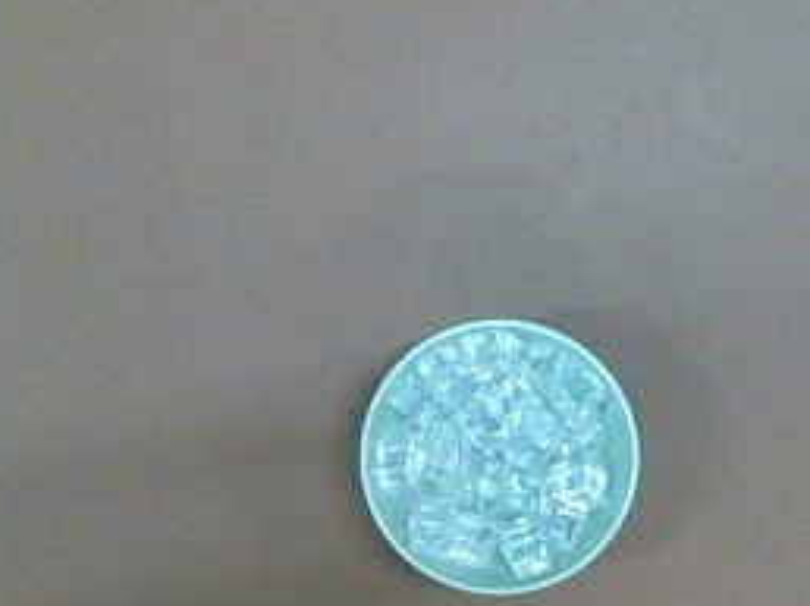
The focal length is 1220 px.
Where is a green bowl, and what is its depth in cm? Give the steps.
Pixel: (623, 441)
Edge pixels: (359, 458), (638, 458)
Apparent span = 638 − 359 = 279 px
Physical span ≈ 13.7 cm
Depth = focal length × physical span ÷ apparent span = 1220 × 13.7 ÷ 279 = 59.9 cm
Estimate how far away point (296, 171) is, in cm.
62.2
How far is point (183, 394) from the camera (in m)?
0.633
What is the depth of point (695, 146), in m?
0.623
